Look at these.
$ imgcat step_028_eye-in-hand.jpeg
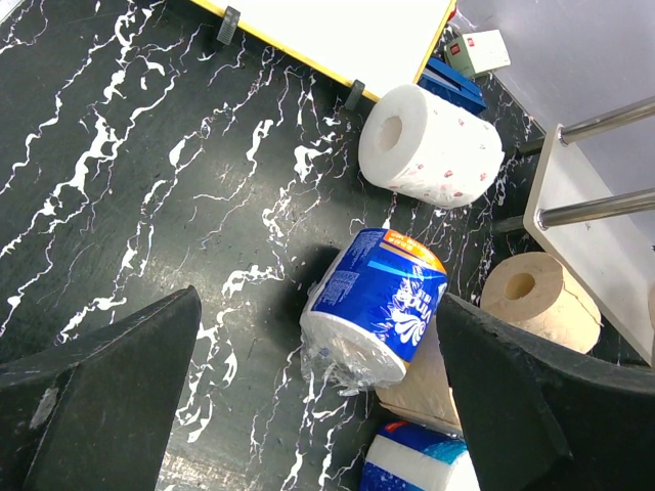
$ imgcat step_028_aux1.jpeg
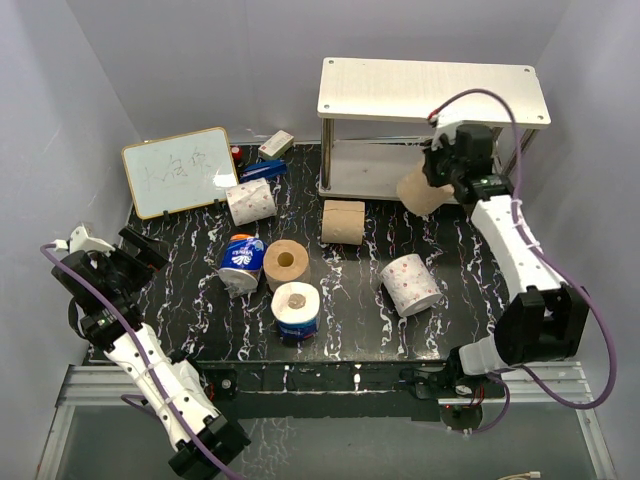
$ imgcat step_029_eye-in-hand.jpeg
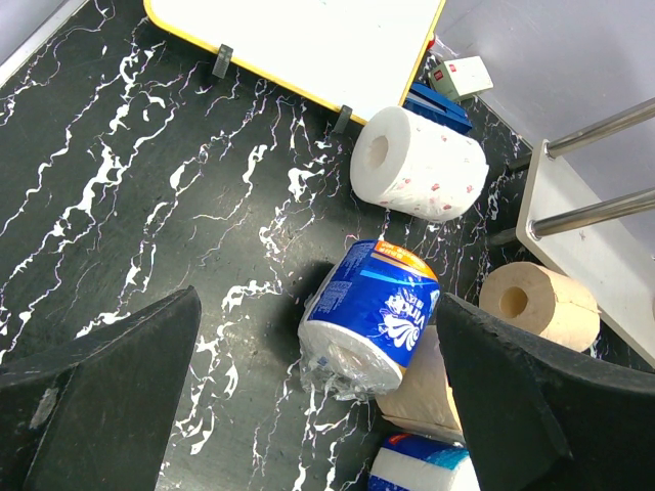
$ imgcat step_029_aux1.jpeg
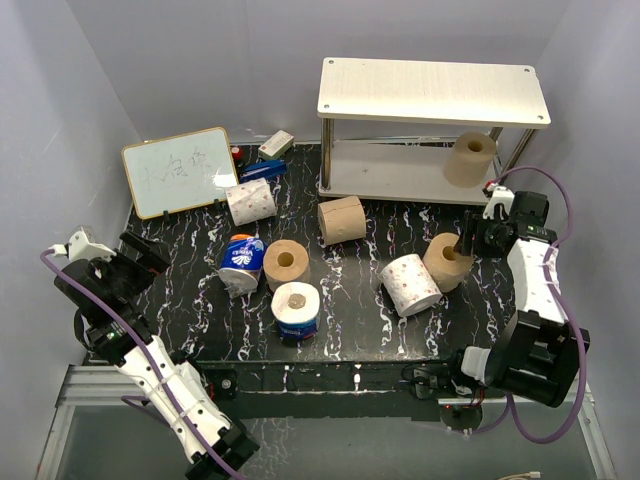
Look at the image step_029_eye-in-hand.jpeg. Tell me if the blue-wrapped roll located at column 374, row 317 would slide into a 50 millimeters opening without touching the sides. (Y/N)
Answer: N
